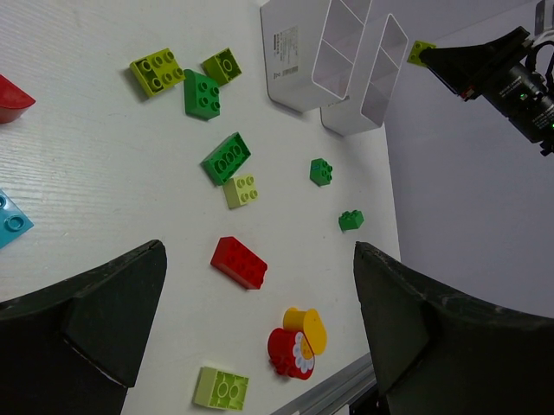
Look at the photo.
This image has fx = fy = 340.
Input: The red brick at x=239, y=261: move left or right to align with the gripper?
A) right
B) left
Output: A)
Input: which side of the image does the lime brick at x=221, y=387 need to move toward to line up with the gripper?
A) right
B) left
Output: A)
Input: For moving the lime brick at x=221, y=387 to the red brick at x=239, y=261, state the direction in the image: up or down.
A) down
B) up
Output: B)
